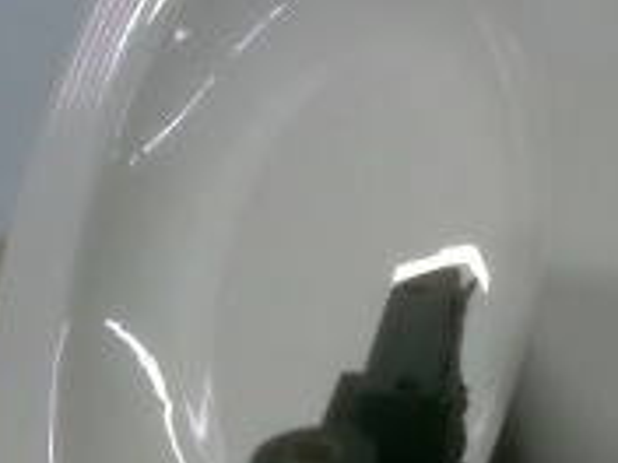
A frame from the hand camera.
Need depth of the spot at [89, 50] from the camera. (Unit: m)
0.225
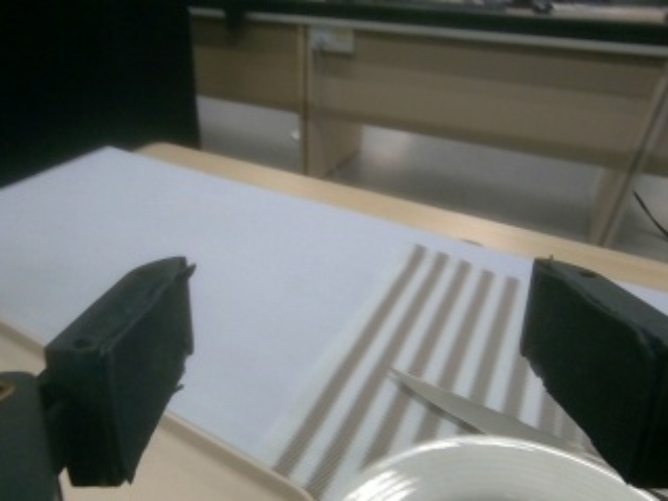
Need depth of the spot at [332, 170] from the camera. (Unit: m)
2.115
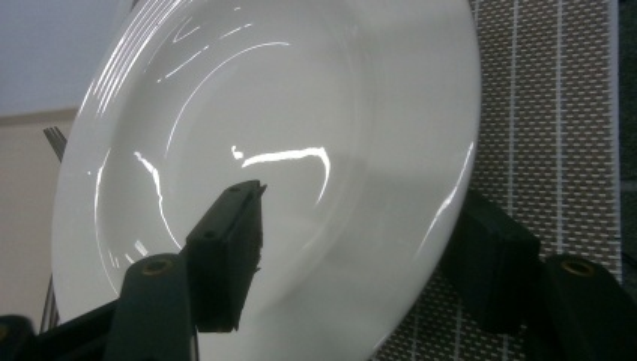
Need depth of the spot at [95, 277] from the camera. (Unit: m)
0.157
